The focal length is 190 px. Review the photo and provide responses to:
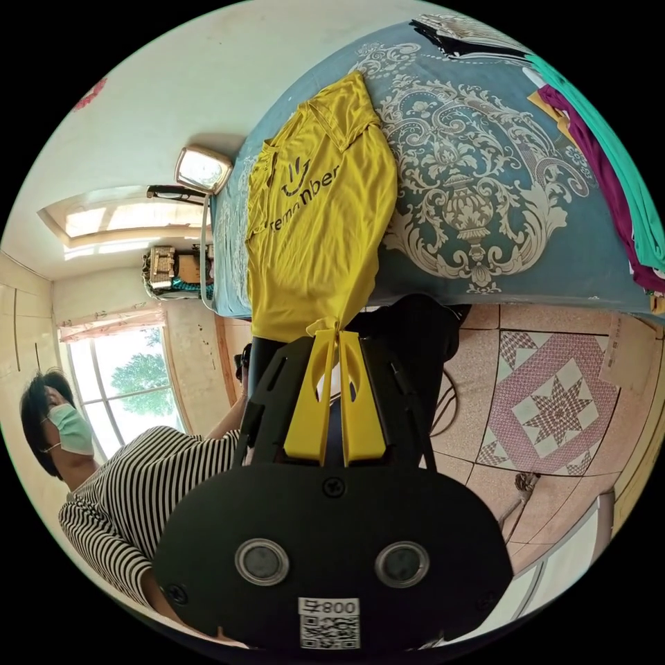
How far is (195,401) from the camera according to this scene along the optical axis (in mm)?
3308

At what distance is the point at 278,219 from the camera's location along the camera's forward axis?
57.7cm

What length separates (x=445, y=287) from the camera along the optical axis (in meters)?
0.30

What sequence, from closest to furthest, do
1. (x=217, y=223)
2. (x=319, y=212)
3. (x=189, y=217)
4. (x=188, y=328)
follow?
(x=319, y=212) → (x=217, y=223) → (x=189, y=217) → (x=188, y=328)

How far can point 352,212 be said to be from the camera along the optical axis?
0.36 m

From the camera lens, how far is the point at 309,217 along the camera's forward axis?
466 millimetres

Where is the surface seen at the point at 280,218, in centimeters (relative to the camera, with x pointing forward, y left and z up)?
(57.1, 18.4, 39.9)

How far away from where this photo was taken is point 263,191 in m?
0.62

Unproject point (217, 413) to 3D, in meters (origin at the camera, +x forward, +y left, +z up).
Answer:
(3.604, 2.565, -1.669)

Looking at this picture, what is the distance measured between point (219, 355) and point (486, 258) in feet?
14.01

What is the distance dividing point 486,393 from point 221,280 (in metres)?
1.67

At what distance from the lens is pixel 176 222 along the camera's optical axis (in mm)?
1679

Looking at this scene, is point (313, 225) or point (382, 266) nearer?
point (382, 266)

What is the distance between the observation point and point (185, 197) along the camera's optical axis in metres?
1.14

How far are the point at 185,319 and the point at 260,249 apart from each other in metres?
3.51

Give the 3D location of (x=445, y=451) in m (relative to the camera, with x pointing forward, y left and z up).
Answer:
(0.883, -0.622, -0.647)

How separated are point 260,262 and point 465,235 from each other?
69.3 centimetres

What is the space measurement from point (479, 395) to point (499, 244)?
81.0 centimetres

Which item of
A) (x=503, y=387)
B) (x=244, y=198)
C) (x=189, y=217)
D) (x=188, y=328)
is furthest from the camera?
(x=188, y=328)

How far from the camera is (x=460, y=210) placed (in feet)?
0.73

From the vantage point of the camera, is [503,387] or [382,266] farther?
[503,387]

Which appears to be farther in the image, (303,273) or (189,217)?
(189,217)

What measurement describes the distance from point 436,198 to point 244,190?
103.3cm
